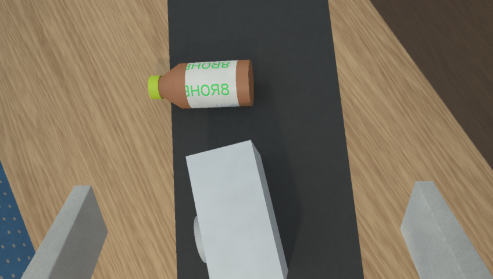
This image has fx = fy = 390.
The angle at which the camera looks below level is 76°.
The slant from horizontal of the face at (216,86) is 24°.
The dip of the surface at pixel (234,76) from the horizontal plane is 2°.
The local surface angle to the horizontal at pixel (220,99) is 61°.
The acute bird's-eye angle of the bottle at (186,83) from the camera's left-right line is 0°.
